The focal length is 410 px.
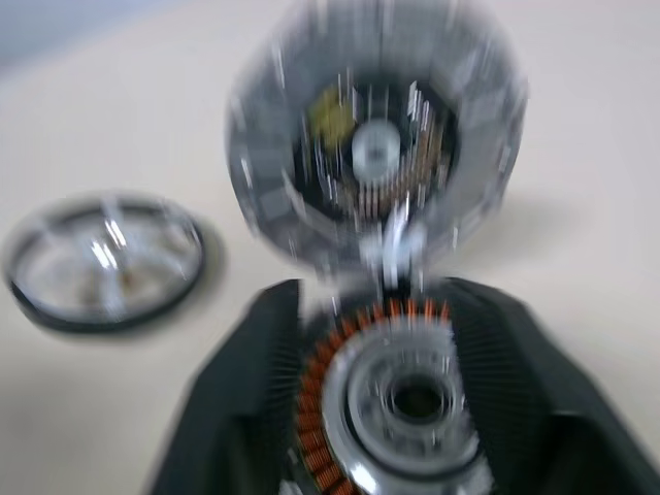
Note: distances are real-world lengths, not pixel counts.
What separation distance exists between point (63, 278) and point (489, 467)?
187 mm

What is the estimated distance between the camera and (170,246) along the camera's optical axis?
0.657ft

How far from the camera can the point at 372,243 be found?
0.141 metres

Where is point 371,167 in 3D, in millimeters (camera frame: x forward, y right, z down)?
(133, 15, -26)

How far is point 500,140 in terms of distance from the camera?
0.128 m

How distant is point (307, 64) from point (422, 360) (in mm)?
96

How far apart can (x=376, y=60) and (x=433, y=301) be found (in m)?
0.080

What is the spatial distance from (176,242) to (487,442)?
0.168 metres

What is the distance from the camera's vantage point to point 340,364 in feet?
0.440

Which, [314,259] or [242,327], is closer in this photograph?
[242,327]

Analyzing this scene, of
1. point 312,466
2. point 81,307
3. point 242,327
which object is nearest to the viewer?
point 242,327

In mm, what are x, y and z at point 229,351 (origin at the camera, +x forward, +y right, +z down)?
(69, -16, 17)

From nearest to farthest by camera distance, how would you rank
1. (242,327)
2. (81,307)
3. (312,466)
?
(242,327), (312,466), (81,307)

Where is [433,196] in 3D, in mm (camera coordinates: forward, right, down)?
(138, 37, -18)

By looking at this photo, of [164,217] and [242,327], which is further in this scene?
[164,217]

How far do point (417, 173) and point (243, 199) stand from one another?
0.187 ft

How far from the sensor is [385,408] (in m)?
0.124

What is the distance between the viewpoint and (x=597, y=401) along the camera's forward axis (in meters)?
0.061

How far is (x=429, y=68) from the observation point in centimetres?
11.8

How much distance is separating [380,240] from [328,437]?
65 mm

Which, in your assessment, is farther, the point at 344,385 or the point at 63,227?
the point at 63,227

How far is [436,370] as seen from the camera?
0.421ft

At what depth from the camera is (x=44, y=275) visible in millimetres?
183
